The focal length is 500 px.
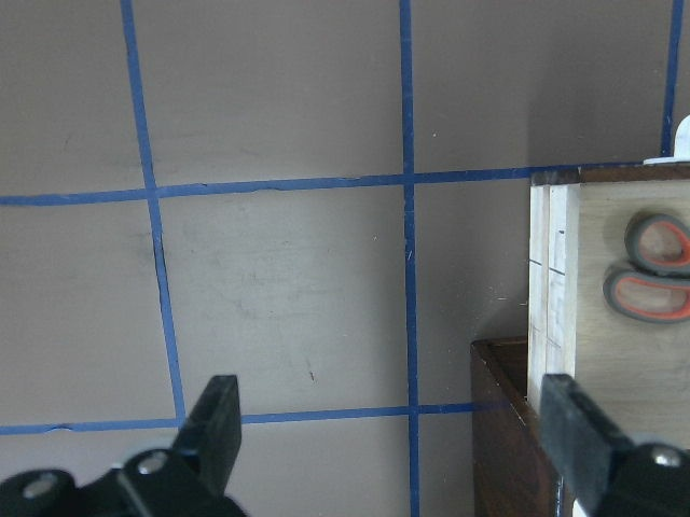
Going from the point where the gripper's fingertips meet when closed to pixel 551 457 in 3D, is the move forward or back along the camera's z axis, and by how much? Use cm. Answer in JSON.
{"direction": "back", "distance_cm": 2.3}

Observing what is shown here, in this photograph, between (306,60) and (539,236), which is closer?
(539,236)

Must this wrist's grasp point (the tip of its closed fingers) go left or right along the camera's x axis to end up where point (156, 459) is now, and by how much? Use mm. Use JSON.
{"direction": "left", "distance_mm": 50}

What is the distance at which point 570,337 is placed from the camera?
325mm

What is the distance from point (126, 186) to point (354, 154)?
212mm

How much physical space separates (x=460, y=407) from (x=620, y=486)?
0.451 m

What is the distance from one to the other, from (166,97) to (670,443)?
505mm

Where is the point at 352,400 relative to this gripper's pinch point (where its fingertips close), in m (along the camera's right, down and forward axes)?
(-0.013, 0.108, 0.357)

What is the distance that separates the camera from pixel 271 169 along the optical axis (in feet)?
1.526

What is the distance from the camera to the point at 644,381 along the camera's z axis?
38.0cm

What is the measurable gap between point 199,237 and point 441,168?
0.774 feet

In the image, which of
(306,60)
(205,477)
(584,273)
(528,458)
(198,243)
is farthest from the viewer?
(198,243)

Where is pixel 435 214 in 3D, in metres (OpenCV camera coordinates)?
(0.077, -0.040, 0.477)

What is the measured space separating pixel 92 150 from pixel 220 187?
12.0 cm

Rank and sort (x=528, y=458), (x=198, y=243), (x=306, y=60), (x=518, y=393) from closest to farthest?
(x=528, y=458), (x=518, y=393), (x=306, y=60), (x=198, y=243)

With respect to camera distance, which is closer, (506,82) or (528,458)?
(528,458)

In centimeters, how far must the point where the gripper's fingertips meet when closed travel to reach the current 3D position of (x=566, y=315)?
20.7

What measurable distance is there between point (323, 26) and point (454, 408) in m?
0.390

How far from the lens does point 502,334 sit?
0.504m

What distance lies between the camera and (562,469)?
0.128m

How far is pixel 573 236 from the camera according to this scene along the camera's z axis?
1.034 ft

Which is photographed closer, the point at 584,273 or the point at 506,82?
the point at 584,273

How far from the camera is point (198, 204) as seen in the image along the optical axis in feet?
1.544

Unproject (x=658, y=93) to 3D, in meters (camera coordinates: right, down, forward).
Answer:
(0.277, -0.150, 0.458)

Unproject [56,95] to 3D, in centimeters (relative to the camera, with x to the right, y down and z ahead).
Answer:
(-26.5, -14.4, 44.7)

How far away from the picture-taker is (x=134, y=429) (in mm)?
519

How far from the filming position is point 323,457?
0.530 metres
